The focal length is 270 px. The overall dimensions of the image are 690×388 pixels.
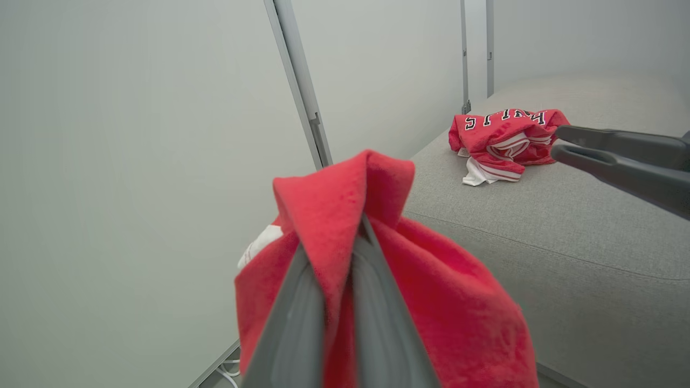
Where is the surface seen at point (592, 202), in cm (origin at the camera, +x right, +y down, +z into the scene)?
(36.7, 2.5, 37.5)

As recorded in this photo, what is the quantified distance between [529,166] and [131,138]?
28.25 inches

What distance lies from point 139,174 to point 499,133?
63.4cm

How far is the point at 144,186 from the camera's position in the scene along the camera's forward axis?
472mm

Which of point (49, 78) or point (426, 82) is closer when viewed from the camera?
point (49, 78)

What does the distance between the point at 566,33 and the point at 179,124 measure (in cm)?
142.0

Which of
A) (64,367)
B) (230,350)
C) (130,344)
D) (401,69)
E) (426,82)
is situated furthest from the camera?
(426,82)

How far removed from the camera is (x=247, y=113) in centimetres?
59.6

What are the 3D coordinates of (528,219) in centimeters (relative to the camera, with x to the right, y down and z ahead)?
(28.0, 5.1, 39.3)

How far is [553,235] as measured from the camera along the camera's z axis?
363mm

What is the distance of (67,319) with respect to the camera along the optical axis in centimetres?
41.1

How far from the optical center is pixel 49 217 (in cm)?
38.4

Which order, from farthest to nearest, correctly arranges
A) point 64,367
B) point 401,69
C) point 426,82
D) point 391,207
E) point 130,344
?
point 426,82
point 401,69
point 130,344
point 64,367
point 391,207

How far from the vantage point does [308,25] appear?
67.6 cm

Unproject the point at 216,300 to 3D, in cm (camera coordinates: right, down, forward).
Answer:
(-29.2, 26.7, 60.4)

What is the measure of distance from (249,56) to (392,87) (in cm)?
57.0

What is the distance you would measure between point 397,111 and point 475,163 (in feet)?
1.936

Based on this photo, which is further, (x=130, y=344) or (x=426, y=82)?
(x=426, y=82)

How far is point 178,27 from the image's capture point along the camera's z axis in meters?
0.472

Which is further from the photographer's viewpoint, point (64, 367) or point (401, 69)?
point (401, 69)

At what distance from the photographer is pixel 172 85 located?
48.1cm

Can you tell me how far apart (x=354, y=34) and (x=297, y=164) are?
0.441 metres

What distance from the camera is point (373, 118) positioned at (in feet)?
3.056
